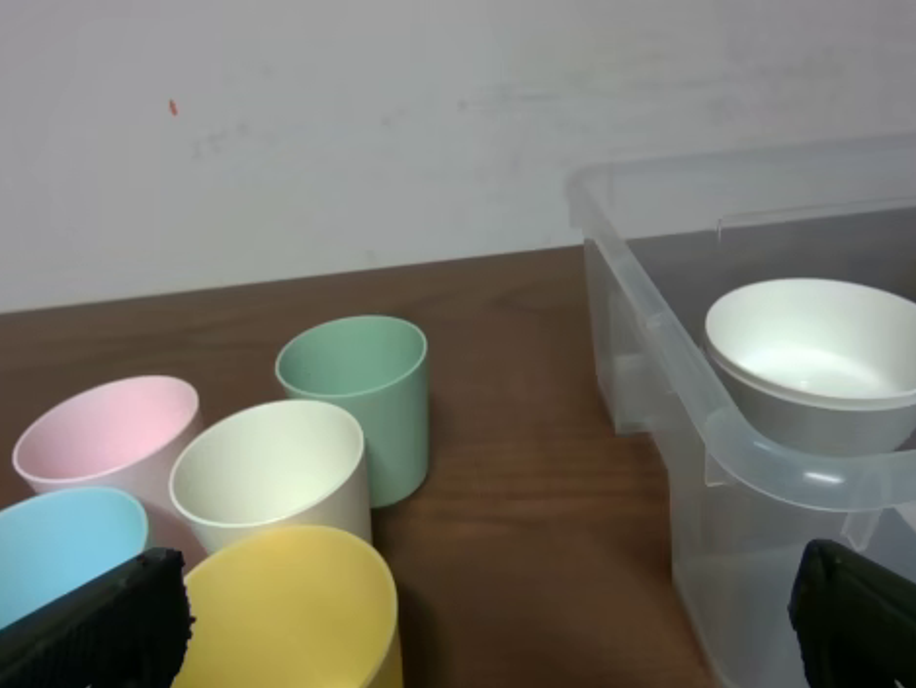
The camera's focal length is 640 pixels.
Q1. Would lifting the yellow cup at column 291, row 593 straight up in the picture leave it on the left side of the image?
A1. yes

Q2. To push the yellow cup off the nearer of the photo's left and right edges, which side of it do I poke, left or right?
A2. right

